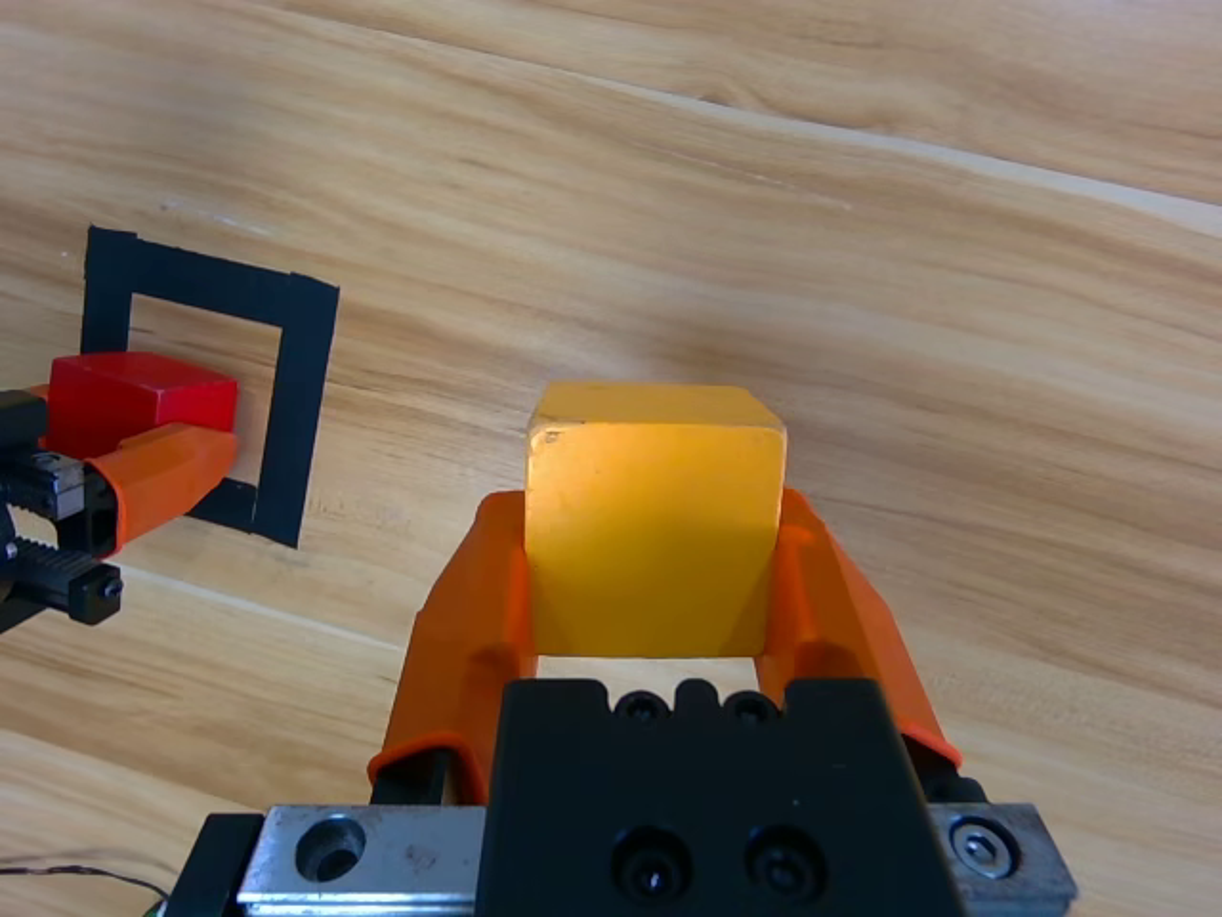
1. The yellow cube located at column 655, row 482 — how wide is it in reality? Round it. Tell me briefly.
Around 4 centimetres across.
2. From where this photo was taken, how far away is the red cube located at column 107, row 400? Round it. Tell me briefly.
I'd say 24 centimetres.
3. distance camera the yellow cube located at column 655, row 482
Round it. Tell me briefly.
It's roughly 12 centimetres from the lens.
